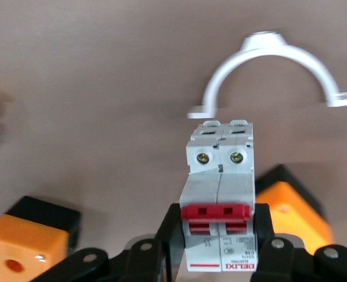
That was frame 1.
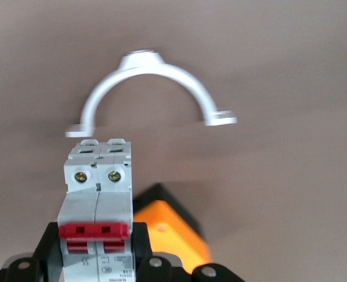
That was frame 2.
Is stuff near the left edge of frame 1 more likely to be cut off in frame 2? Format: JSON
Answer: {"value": "yes"}
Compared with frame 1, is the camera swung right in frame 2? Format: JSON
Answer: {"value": "yes"}
